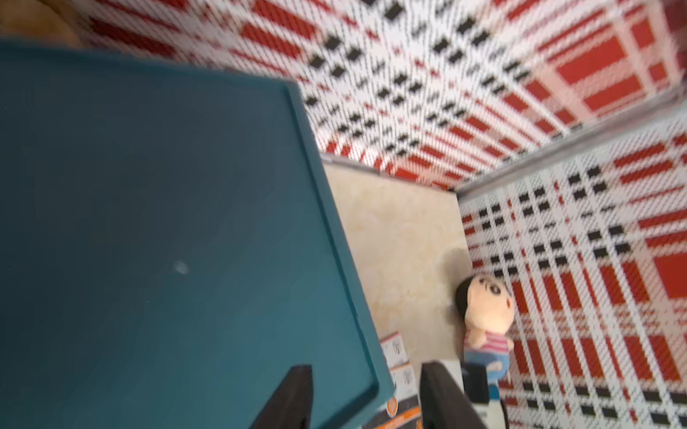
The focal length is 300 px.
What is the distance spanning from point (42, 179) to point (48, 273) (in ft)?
0.119

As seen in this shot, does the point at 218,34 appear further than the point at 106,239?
Yes

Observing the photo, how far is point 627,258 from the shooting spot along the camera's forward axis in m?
0.496

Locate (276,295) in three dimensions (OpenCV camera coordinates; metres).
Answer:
(-0.033, 0.039, 0.155)

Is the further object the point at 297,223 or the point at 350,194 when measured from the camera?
the point at 350,194

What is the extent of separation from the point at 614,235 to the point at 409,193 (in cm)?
37.7

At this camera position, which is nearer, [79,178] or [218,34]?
[79,178]

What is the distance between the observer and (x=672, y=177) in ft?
1.497

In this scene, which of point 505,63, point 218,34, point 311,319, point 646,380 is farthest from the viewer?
point 646,380

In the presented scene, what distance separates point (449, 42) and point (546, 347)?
0.588m

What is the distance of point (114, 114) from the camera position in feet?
0.483

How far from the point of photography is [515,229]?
0.651 m

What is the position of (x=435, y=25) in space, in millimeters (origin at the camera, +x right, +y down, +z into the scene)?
(102, -195, 319)

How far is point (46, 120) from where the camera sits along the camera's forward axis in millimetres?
134

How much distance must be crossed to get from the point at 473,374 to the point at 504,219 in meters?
0.516

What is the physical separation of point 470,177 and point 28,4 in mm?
708

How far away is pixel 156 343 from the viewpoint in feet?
0.413

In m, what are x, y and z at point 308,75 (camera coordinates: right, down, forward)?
(-0.044, -0.166, 0.379)

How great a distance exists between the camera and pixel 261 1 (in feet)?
0.932

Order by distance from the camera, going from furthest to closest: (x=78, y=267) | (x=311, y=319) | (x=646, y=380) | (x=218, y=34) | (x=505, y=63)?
(x=646, y=380) > (x=505, y=63) > (x=218, y=34) > (x=311, y=319) > (x=78, y=267)

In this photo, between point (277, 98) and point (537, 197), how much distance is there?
2.060 feet

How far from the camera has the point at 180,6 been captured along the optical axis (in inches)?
11.23

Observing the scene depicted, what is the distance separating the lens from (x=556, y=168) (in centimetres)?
59.2
